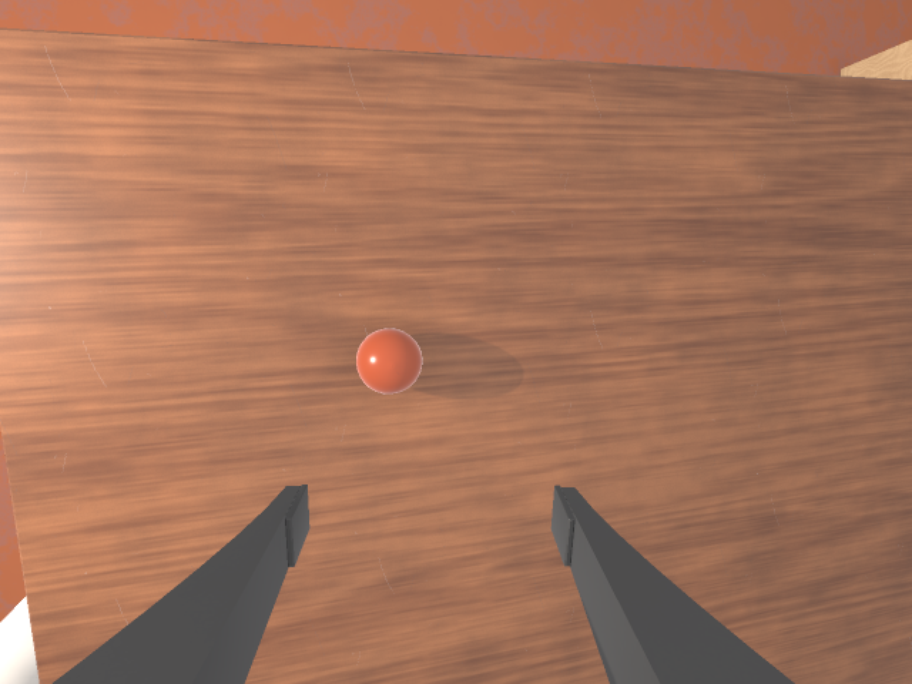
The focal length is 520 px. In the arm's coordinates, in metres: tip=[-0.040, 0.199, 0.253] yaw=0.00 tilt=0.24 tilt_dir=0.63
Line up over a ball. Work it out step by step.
Ball: pixel (389, 361)
Where the gripper would land: (374, 378)
Offset right in the image: about 0.010 m
Offset up in the image: about 0.012 m
Image right, in the arm's axes = (cos(yaw), sin(yaw)) = (cos(0.00), sin(0.00)) = (1.000, 0.000)
Image up, in the arm's axes = (-sin(yaw), cos(yaw)) = (0.000, 1.000)
Move = offset right * image right + offset up * image up = 0.010 * (1.000, 0.000) + 0.012 * (0.000, 1.000) = (0.010, 0.012) m
Goal = tip + move = (-0.040, 0.199) + (0.010, 0.012) = (-0.030, 0.211) m
Length of the move = sqrt(0.010^2 + 0.012^2) = 0.016 m
Already lined up (within 0.02 m)? 0.016 < 0.02, so yes
